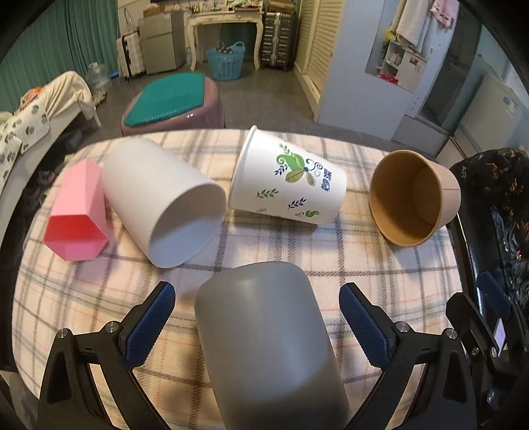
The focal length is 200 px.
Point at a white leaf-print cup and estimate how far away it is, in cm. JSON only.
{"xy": [281, 179], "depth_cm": 13.5}
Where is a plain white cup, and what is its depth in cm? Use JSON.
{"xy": [160, 205], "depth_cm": 10.4}
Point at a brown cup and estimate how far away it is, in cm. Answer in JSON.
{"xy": [414, 194], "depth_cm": 19.5}
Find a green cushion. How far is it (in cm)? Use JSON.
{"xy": [175, 94], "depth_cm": 39.9}
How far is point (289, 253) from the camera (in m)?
0.168
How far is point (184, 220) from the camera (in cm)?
15.9
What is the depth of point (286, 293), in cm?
8.9
